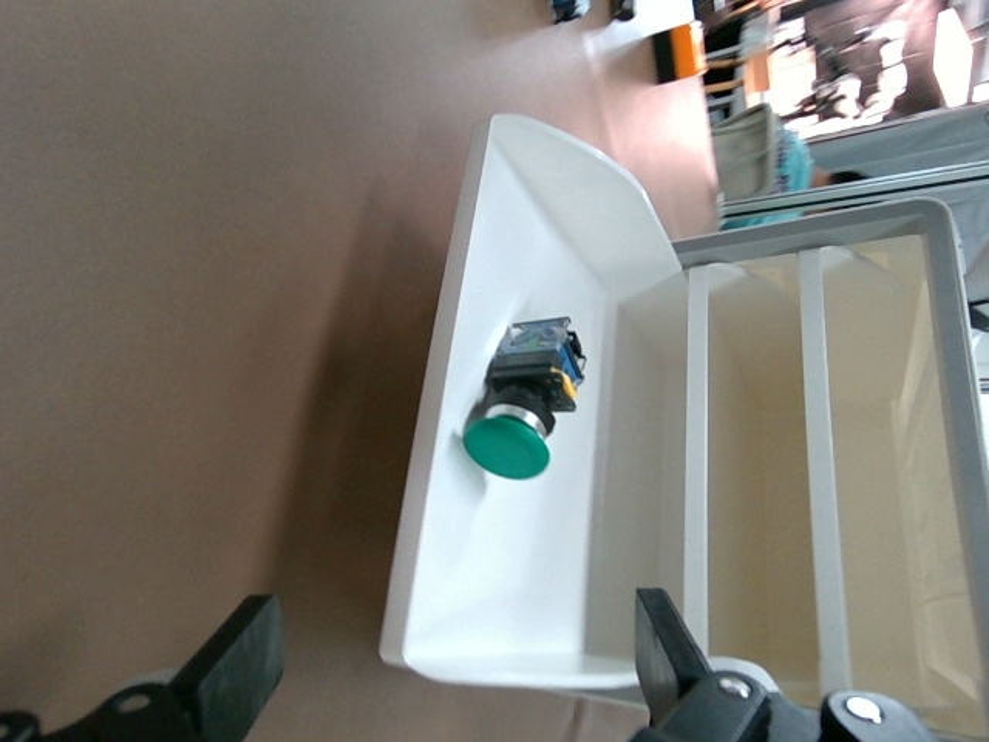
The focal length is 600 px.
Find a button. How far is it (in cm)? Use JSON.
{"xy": [524, 399], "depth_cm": 26.4}
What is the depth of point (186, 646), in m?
0.23
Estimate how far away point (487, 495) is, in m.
0.28
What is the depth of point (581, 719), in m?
0.58
